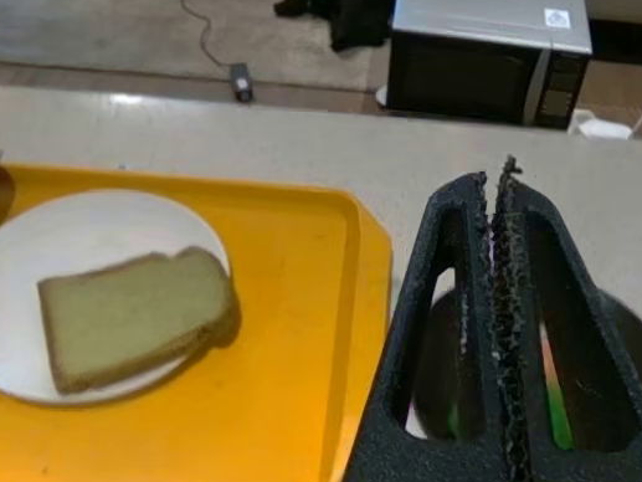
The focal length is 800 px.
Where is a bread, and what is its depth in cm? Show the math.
Location: (134, 313)
Edges: (46, 339), (232, 295)
Size in pixels = √((232 − 46)² + (339 − 295)²) = 191 px
True size ≈ 13.2 cm
Distance from the camera = focal length × true size / size in pixels = 800 × 13.2 / 191 = 55.3 cm
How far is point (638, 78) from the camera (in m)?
2.472
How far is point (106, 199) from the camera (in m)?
0.668
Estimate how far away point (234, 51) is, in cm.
224.5
